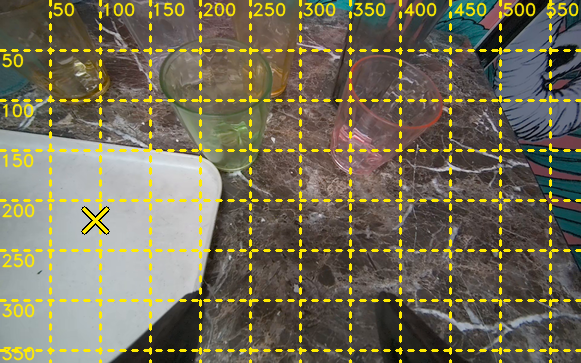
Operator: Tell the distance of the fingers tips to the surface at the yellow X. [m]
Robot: 0.197
